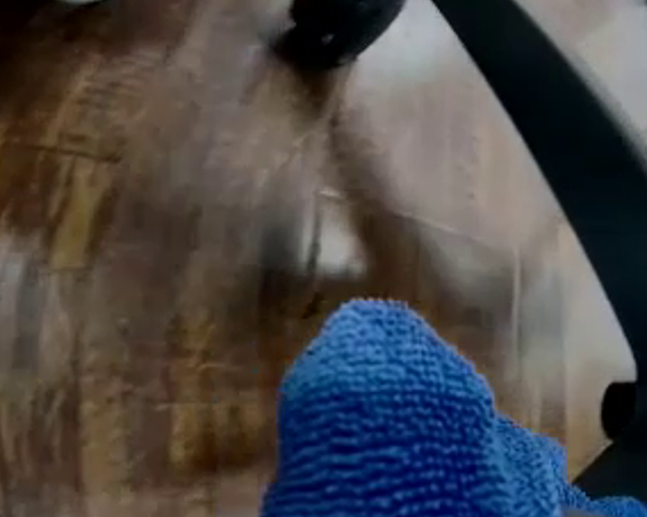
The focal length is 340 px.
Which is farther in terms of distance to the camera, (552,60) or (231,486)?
(231,486)

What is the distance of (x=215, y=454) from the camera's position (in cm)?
15.0

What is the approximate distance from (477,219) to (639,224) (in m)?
0.14

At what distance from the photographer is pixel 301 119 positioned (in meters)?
0.21

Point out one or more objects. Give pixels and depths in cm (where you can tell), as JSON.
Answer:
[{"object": "caster", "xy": [329, 5]}, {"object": "bunched blue cloth", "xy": [422, 515]}, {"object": "chair leg", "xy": [568, 187], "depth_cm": 13.1}]

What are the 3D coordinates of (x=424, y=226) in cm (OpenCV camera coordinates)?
(6.5, -2.3, 22.6)

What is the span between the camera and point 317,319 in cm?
18.4

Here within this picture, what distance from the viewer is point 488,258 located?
0.24 m

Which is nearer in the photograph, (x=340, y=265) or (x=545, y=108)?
(x=545, y=108)

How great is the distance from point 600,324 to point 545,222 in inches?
5.39

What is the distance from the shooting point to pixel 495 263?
0.24 meters

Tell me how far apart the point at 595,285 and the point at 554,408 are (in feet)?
0.53

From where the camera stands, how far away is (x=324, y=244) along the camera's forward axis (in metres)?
0.20

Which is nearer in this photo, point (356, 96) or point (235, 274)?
point (235, 274)

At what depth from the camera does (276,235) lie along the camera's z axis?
0.19 metres

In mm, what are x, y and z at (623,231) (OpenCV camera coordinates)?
(126, -19, 113)

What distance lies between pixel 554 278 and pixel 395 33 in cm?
25.7

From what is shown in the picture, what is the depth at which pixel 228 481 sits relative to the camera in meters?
0.15
